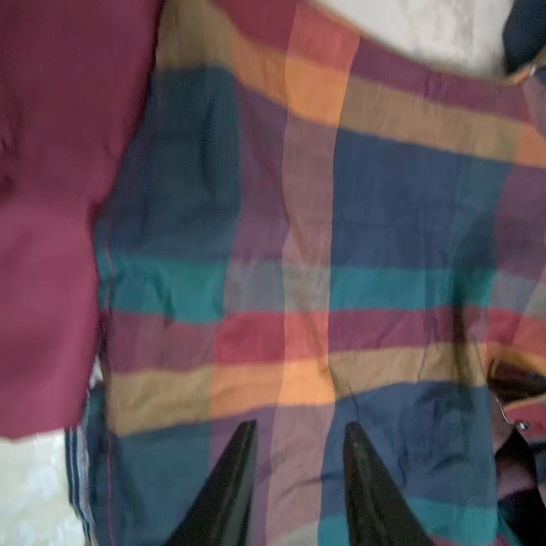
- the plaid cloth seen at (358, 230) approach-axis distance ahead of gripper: 186 mm
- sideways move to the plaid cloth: right: 53 mm
